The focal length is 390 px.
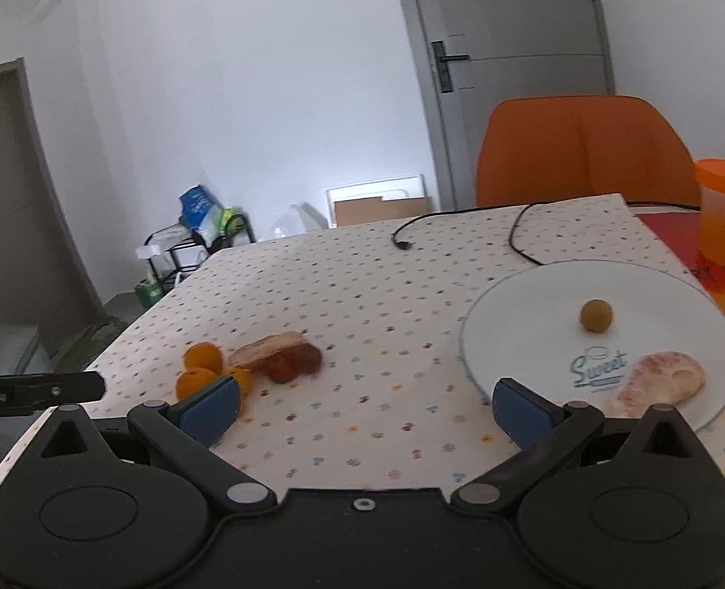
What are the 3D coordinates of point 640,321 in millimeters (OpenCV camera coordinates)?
(222, 23, 259)

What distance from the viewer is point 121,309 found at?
2.385 meters

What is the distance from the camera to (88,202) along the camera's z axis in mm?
2180

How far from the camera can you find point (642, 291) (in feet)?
0.882

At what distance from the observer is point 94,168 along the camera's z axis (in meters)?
2.037

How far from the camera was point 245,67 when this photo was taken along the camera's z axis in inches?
63.77

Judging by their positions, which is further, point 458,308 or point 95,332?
point 95,332

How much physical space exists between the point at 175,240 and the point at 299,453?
201.6 centimetres

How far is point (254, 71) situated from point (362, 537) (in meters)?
1.989

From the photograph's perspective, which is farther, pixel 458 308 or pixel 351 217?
pixel 351 217

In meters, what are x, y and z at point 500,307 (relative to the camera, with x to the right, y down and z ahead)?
(0.108, 0.011, 0.296)

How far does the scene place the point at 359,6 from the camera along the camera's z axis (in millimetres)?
1389

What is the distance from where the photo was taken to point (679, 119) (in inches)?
33.66

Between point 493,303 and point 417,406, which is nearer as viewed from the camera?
point 417,406

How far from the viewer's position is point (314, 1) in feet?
4.608

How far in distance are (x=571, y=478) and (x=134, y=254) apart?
276.8 cm

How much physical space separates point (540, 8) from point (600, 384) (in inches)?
66.85

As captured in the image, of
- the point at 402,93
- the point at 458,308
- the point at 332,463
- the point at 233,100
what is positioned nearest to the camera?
the point at 332,463

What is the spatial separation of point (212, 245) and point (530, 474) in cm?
201.6

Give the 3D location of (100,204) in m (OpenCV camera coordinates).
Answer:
(-1.752, -0.591, 2.167)

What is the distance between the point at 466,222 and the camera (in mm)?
539

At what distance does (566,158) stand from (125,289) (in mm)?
2809

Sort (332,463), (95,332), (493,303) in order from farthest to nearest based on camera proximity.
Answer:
(95,332) > (493,303) > (332,463)
